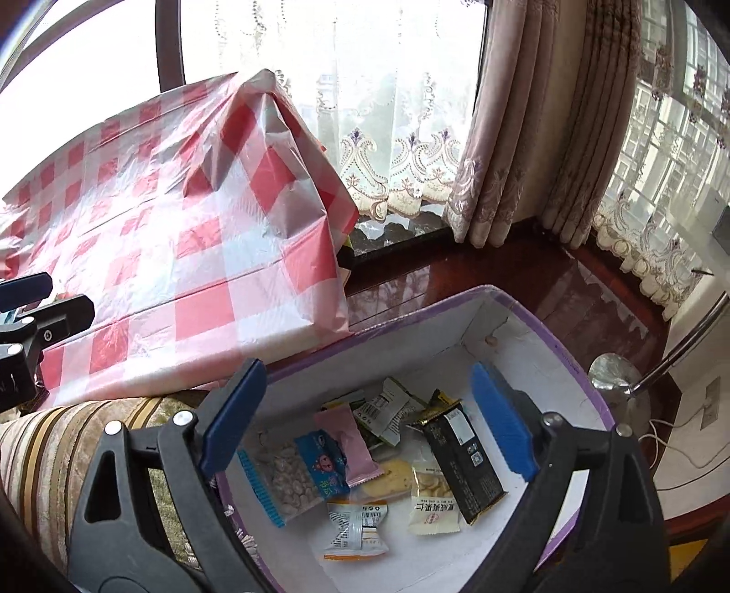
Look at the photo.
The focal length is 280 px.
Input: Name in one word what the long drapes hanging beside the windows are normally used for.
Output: Shading
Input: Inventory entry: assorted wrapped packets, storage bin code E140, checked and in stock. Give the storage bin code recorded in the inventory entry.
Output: The storage bin code is E140.
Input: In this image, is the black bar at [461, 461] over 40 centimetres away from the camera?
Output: No
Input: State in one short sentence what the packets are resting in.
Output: They are lying in a white container with a purple rim.
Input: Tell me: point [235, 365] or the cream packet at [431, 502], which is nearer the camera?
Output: point [235, 365]
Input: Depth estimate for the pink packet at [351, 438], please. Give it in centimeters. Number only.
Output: 24.3
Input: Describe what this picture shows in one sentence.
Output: A gripper with blue pads reaches towards several wrapped packets in a white container with a purple rim, with a checked cover and curtained windows behind it.
